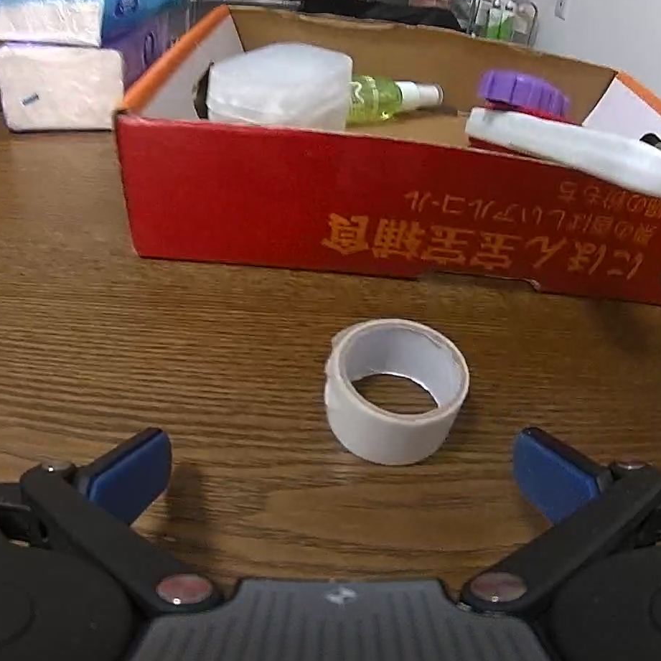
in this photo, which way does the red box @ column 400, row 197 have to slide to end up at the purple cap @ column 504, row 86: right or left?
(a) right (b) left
a

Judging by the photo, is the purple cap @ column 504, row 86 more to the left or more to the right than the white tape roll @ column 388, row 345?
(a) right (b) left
a

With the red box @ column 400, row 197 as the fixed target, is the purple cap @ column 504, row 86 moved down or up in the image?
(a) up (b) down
b

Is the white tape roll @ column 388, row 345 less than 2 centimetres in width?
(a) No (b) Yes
a

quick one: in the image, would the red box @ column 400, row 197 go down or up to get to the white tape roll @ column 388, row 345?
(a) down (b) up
a

